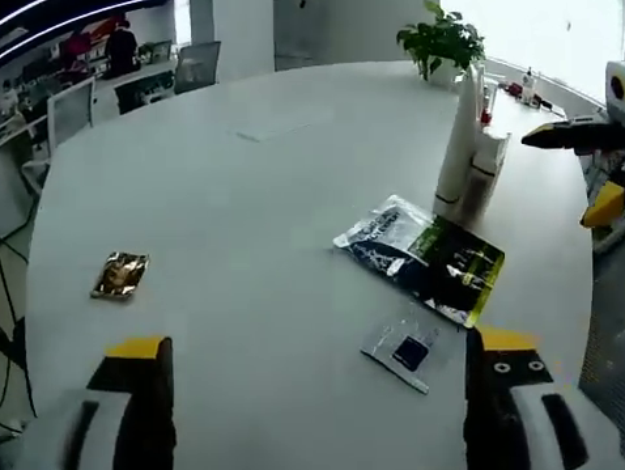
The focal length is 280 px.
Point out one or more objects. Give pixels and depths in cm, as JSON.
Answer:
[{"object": "gold packet", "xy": [120, 274], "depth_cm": 24.1}, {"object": "small sachet", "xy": [407, 351], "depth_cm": 19.1}, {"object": "plant", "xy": [443, 41], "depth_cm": 74.5}, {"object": "white desk", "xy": [247, 220], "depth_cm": 30.7}]

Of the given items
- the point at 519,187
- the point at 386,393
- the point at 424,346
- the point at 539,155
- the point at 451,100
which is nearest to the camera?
the point at 386,393

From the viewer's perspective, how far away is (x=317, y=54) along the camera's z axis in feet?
9.171

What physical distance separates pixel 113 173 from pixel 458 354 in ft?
1.861

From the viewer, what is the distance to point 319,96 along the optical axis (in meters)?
0.690

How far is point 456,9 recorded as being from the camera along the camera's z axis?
5.095 feet

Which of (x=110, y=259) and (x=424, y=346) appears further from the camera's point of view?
(x=110, y=259)

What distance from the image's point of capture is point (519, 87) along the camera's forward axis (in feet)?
3.213

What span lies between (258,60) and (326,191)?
111.99 inches

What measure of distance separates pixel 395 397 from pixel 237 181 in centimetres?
32.1

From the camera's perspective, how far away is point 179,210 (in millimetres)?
323

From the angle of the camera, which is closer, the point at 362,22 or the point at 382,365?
the point at 382,365

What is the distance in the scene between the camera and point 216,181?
0.371m

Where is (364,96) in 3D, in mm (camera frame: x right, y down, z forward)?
(145, -387, 698)

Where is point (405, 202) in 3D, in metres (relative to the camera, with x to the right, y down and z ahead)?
(0.115, -0.039, 0.325)

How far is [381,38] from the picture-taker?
219.0 cm

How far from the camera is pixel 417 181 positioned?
0.365 m

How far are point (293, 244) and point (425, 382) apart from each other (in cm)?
18.0
